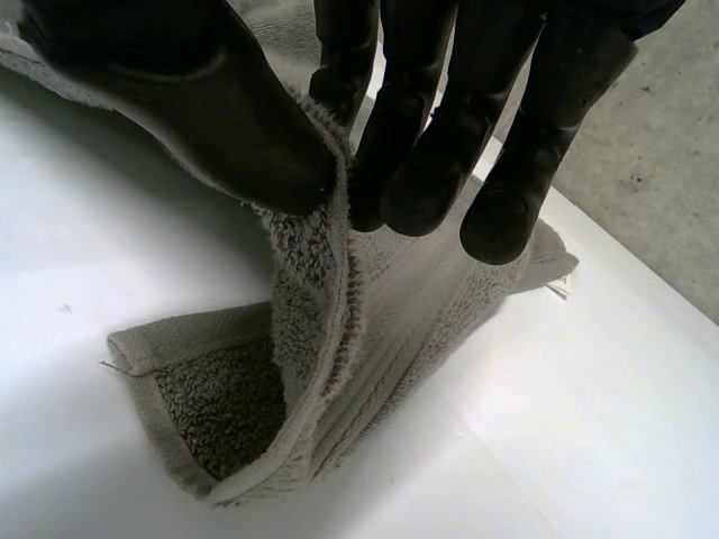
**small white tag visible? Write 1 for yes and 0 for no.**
1

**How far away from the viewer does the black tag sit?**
No black tag in view

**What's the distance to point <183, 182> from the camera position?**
Roughly 22 centimetres

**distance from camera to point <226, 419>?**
Roughly 14 centimetres

